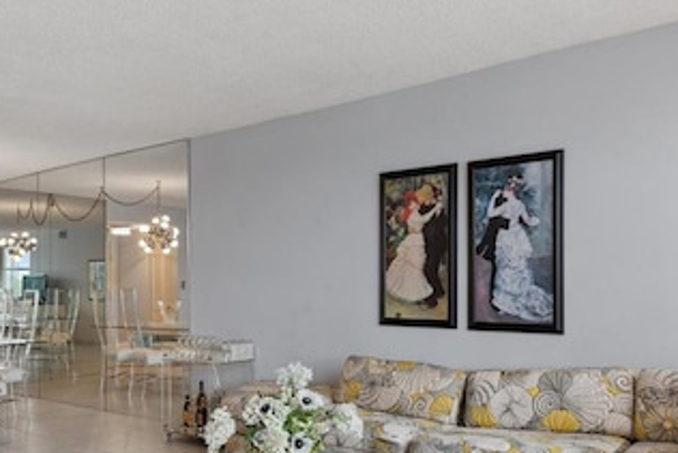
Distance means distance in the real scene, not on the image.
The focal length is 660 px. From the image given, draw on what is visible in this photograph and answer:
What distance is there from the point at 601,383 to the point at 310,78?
2488 mm

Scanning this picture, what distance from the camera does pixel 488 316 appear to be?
401 centimetres

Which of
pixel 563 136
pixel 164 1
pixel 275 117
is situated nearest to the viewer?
pixel 164 1

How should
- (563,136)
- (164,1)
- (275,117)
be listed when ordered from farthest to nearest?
(275,117)
(563,136)
(164,1)

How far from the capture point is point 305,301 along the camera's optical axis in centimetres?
491

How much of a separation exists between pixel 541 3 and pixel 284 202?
2.46 metres

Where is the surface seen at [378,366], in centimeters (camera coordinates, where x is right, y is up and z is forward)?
(25, -90, 414)

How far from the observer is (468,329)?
4.09 metres

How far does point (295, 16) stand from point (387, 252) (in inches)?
68.6

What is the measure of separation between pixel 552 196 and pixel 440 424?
1435mm

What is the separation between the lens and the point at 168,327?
19.1 feet

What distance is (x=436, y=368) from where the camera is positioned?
4.01 metres

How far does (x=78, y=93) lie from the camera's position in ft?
14.8

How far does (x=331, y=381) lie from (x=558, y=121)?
7.49 feet

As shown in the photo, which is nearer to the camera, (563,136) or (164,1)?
(164,1)

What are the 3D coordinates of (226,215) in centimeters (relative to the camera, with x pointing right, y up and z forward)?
(-95, 8, 551)

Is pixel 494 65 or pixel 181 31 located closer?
pixel 181 31

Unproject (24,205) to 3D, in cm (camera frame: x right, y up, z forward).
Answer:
(-359, 23, 745)

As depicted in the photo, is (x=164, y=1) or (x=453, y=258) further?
(x=453, y=258)

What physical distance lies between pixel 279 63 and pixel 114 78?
1.08m

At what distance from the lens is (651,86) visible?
359cm

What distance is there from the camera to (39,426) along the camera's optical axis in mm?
5653

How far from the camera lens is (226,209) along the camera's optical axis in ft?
18.1
